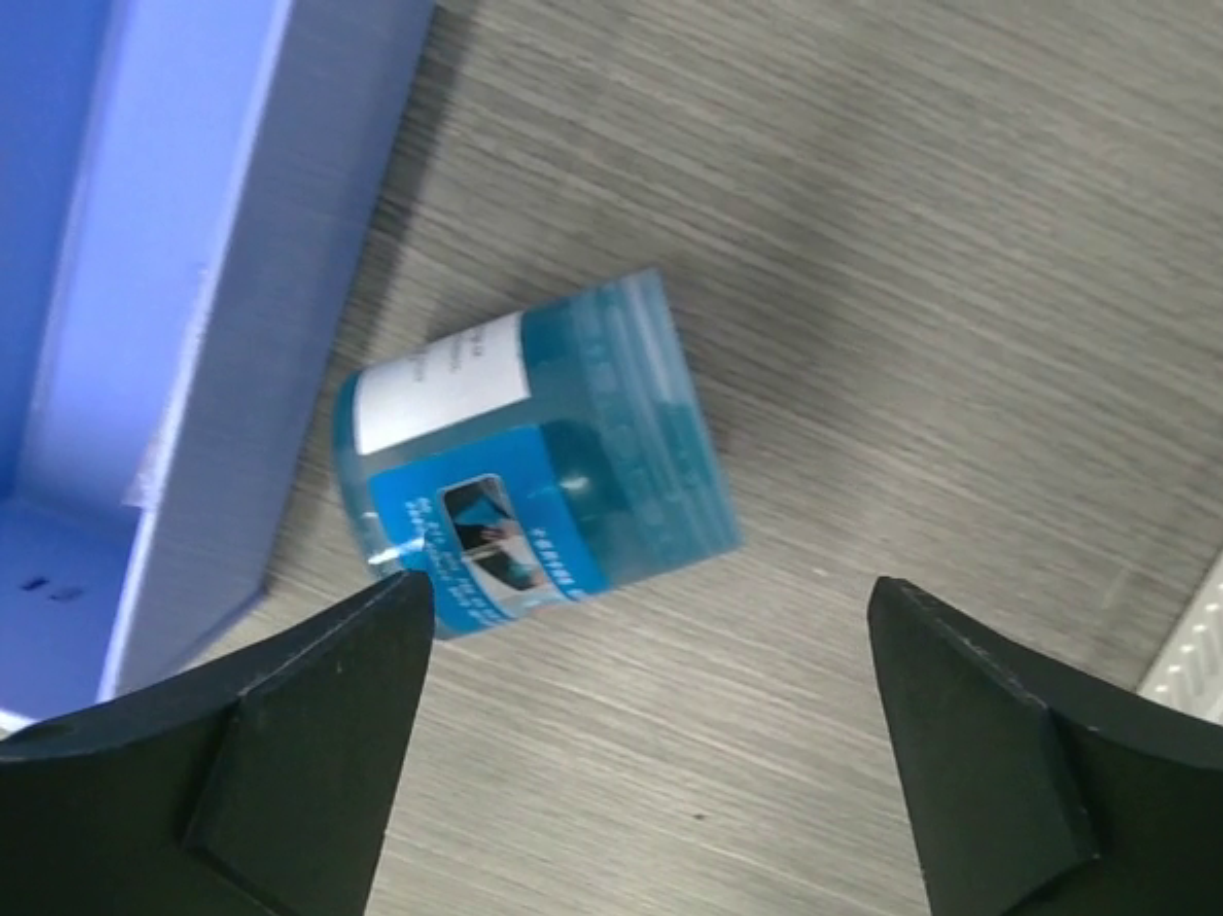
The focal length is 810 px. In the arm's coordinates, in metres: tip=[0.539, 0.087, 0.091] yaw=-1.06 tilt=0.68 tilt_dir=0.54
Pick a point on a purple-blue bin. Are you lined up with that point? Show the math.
Purple-blue bin: at (194, 149)
Going straight down, the gripper lands at: (649, 569)
Offset right in the picture: about -0.114 m
Offset up in the picture: about 0.090 m
Picture right, in the arm's axes = (cos(yaw), sin(yaw)) = (cos(-1.06), sin(-1.06)) = (0.489, -0.872)
Picture up, in the arm's axes = (-sin(yaw), cos(yaw)) = (0.872, 0.489)
Move = offset right * picture right + offset up * picture up = -0.114 * (0.489, -0.872) + 0.090 * (0.872, 0.489) = (0.023, 0.143) m
New position = tip + move = (0.539, 0.087) + (0.023, 0.143) = (0.562, 0.230) m
Distance to move = sqrt(0.023^2 + 0.143^2) = 0.145 m
Lined up (within 0.02 m)? 0.145 >= 0.02, so no
